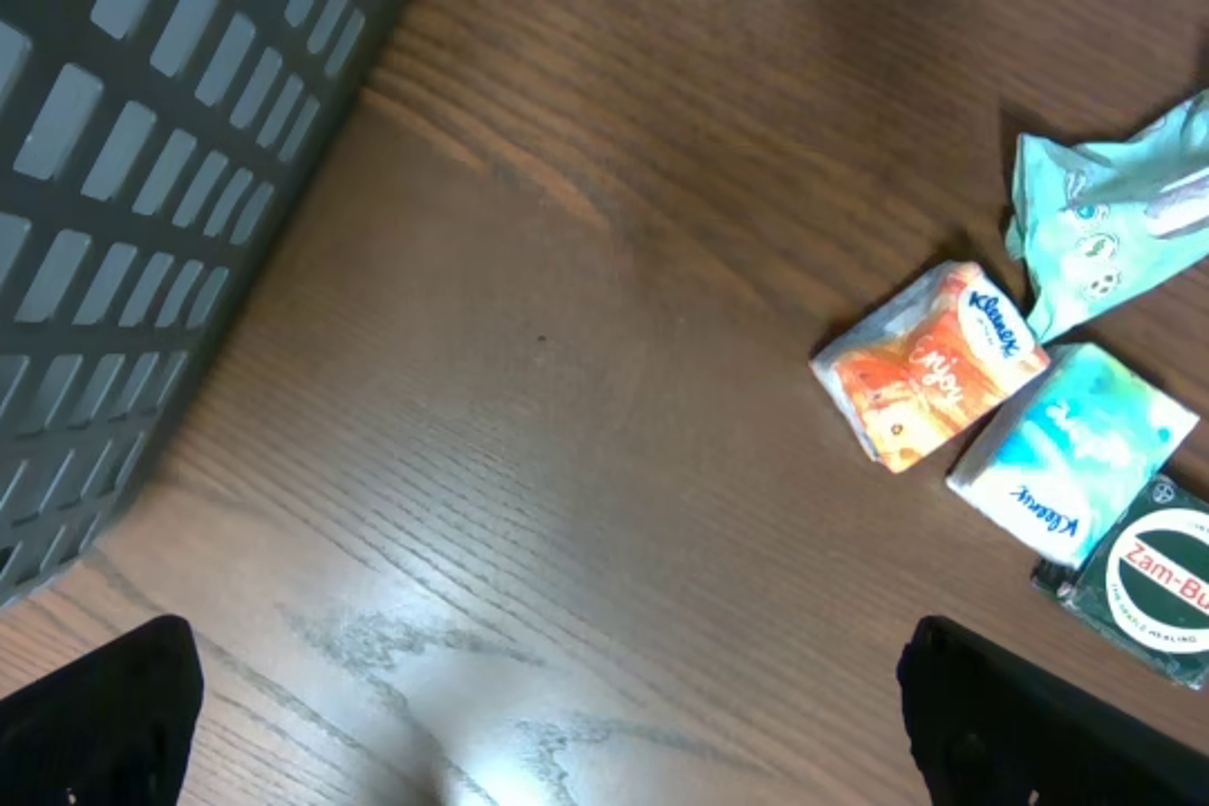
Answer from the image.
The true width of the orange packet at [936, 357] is 7.4 cm.
